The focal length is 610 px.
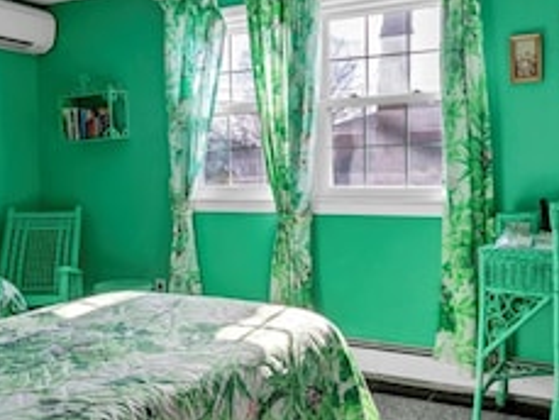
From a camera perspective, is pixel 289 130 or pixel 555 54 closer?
pixel 555 54

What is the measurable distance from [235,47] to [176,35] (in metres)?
0.39

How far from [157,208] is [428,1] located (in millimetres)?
2226

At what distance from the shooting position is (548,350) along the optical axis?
119 inches

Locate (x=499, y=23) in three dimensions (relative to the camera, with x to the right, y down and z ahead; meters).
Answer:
(1.14, -0.98, 3.05)

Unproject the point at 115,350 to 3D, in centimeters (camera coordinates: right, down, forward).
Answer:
(-46, 39, 177)

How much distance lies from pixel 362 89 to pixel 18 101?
102 inches

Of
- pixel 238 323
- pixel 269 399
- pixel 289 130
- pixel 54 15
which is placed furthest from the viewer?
pixel 54 15

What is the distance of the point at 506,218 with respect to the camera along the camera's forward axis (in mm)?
2999

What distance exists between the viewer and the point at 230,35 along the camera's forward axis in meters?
3.94

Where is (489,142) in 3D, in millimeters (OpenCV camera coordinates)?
(1073, -357, 3060)

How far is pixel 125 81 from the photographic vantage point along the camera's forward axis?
4224 millimetres

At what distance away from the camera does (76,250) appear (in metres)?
4.28

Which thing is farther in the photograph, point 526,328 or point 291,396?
point 526,328

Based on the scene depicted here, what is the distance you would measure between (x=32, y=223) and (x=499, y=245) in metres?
3.16

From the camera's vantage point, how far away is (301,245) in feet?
11.7

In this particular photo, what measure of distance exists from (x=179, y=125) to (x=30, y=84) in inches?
56.6

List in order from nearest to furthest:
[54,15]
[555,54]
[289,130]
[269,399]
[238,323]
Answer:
[269,399] → [238,323] → [555,54] → [289,130] → [54,15]

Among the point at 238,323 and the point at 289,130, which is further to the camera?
the point at 289,130

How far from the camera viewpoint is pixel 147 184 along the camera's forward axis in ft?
13.8

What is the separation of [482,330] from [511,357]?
0.52m

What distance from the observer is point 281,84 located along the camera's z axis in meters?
3.55

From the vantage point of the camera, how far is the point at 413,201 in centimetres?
334
